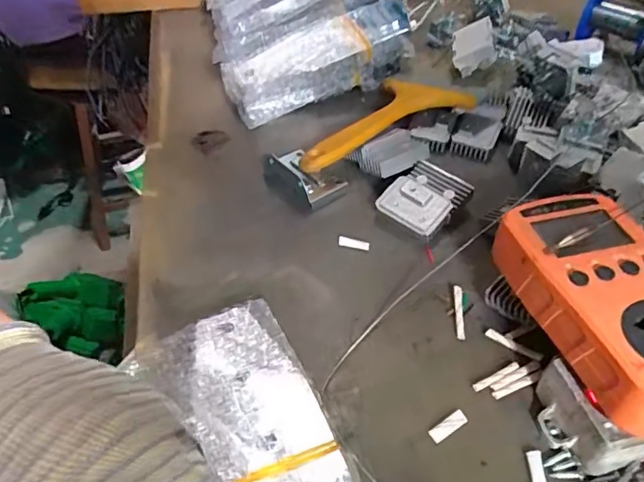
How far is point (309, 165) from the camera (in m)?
0.395
